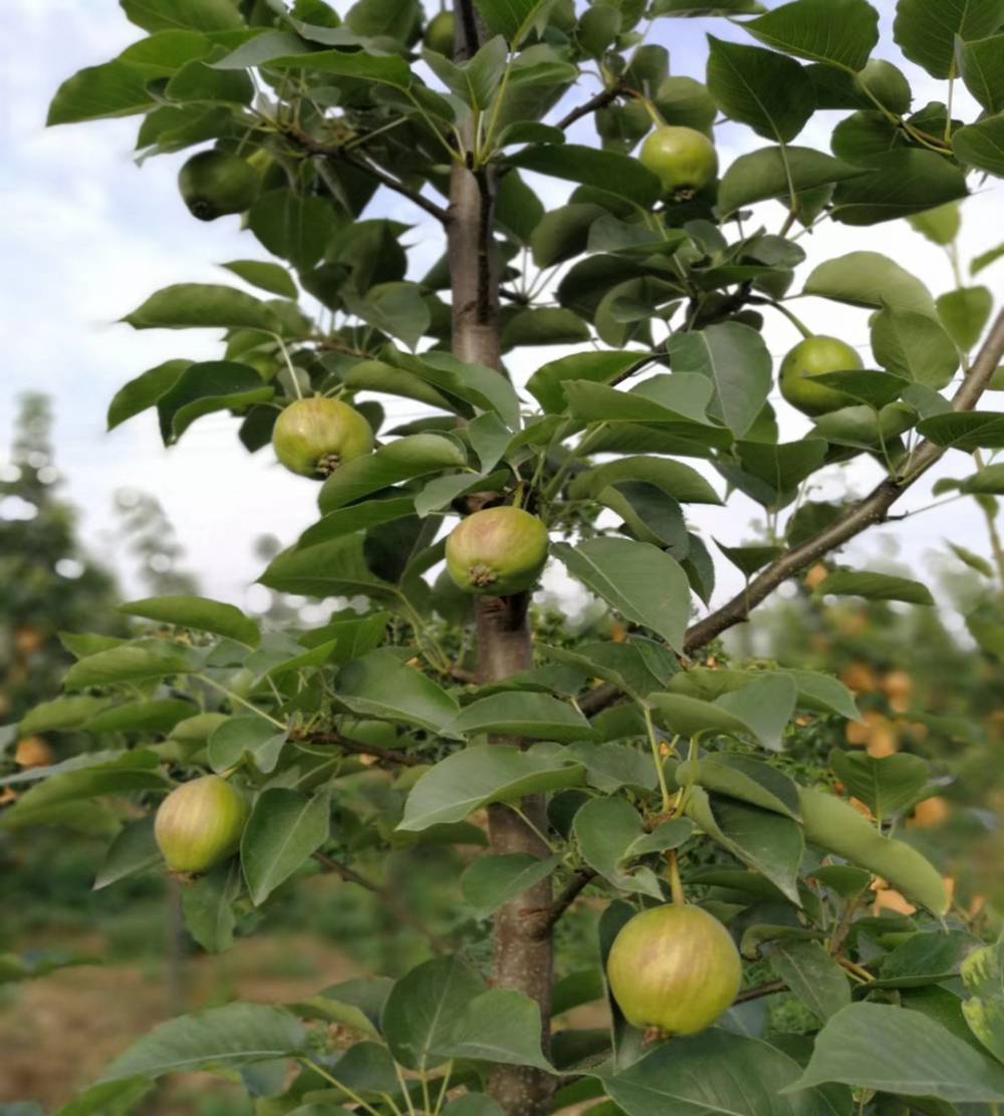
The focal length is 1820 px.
Does the unripe pear at (674, 968) or the broad green leaf at (212, 1042) sit farther from the camera? broad green leaf
2.3 cm wide hole, the unripe pear at (674, 968) pass or not no
